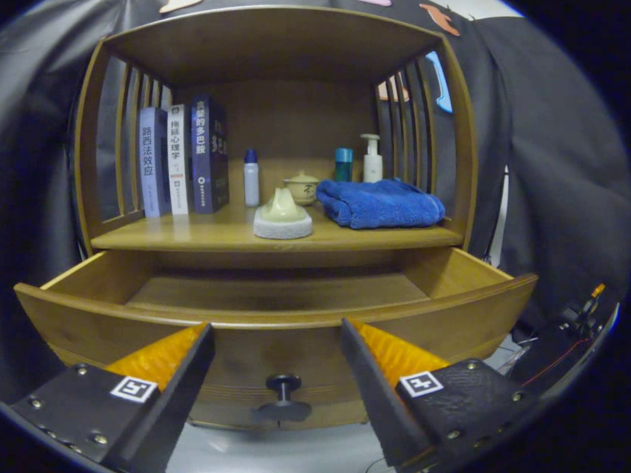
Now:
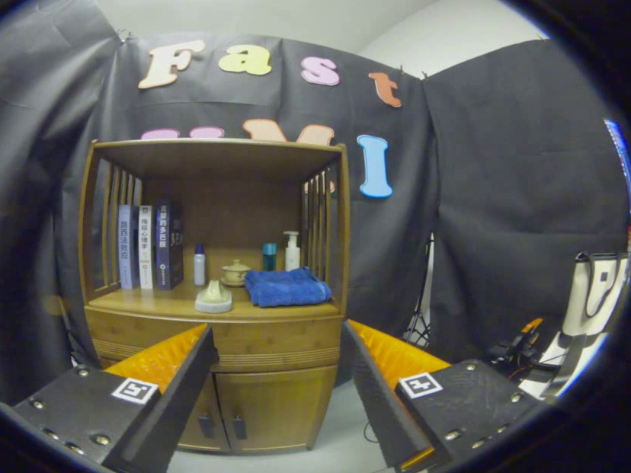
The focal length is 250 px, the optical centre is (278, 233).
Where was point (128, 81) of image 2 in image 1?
[146, 11]
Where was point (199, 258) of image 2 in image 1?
[251, 168]
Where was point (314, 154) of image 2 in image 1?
[403, 35]
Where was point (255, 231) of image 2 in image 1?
[319, 141]
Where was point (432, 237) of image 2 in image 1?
[506, 170]
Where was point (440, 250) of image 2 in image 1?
[515, 187]
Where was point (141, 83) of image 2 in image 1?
[162, 9]
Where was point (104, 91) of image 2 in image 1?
[119, 24]
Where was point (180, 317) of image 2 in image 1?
[230, 249]
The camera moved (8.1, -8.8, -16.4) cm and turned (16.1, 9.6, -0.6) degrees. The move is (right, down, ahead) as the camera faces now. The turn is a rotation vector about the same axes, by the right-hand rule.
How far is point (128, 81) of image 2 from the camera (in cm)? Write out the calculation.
Same point in image 1: (146, 11)
Lens distortion: too large to triangulate
Depth ≈ 77.0 cm
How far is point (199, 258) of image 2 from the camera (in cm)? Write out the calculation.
Same point in image 1: (251, 168)
Lens distortion: too large to triangulate
Depth ≈ 68.1 cm
